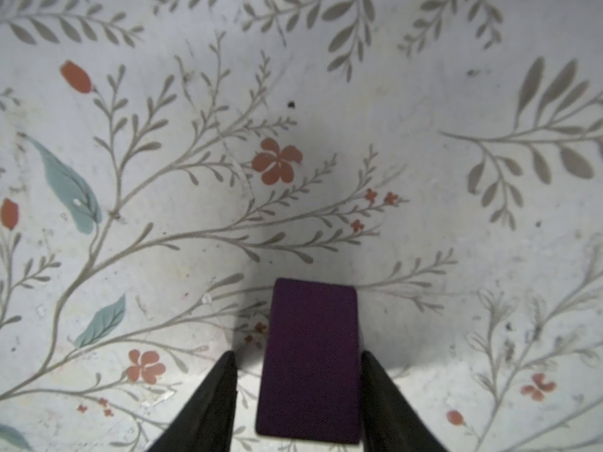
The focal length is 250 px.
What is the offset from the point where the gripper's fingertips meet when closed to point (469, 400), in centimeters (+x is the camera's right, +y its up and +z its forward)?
(6.8, -1.6, 0.7)

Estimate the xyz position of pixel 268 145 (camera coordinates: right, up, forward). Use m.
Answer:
(-0.010, 0.024, 0.079)

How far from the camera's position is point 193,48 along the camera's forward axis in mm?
72

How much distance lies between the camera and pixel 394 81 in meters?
0.075

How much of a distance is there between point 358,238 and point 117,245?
83 mm

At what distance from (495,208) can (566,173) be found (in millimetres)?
23

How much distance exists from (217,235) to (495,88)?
9.7 cm

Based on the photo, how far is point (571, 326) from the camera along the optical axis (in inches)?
3.71

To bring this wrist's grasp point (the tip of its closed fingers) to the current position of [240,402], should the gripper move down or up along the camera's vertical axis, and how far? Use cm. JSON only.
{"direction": "down", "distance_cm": 1.8}

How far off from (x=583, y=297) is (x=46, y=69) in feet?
0.622

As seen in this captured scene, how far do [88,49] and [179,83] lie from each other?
28 millimetres

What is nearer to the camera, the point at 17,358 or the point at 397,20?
the point at 397,20

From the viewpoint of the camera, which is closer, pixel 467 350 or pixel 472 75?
pixel 472 75

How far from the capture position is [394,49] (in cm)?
7.2

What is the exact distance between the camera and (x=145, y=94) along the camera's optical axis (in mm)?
76

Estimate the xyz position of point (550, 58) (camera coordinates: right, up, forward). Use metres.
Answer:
(0.072, 0.045, 0.073)

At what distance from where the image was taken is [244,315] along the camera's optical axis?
9.4 cm

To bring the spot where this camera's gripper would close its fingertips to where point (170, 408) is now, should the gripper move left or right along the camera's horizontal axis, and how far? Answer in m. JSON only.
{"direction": "left", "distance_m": 0.051}

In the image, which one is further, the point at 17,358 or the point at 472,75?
the point at 17,358

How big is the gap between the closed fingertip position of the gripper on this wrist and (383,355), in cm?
3.3

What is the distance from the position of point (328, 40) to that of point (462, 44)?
0.126ft

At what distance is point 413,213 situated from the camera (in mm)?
84

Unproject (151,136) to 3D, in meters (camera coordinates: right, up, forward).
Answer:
(-0.047, 0.027, 0.078)

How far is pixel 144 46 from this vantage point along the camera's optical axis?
0.237ft

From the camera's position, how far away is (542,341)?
9.6 centimetres
